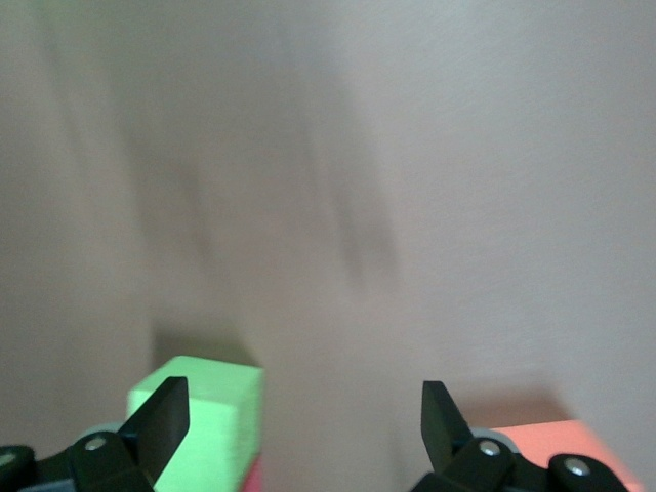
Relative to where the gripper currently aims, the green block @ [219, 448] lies 5.0 centimetres to the left and 5.0 centimetres down.
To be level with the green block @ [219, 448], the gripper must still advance 4.6 centimetres.
